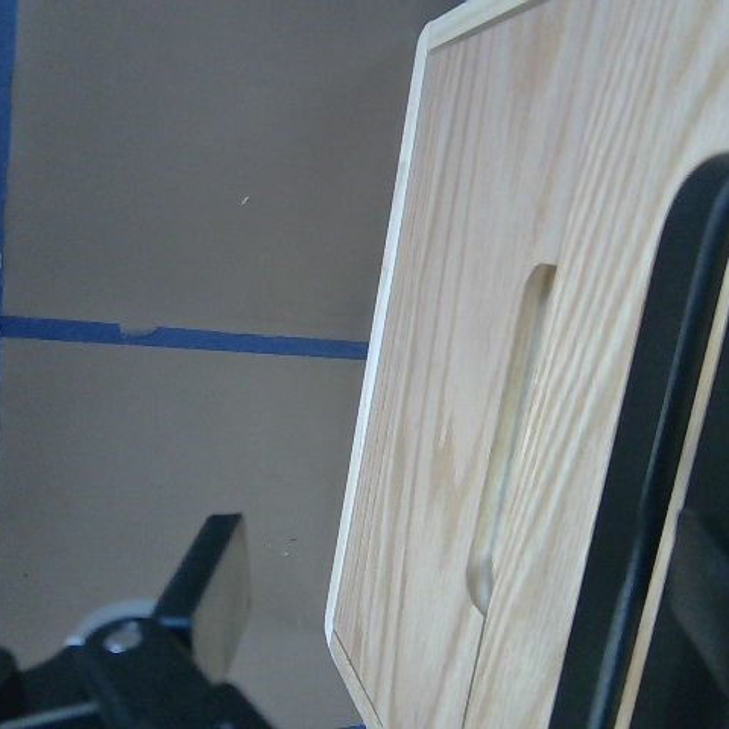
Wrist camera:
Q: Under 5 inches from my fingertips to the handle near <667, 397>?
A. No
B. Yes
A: B. Yes
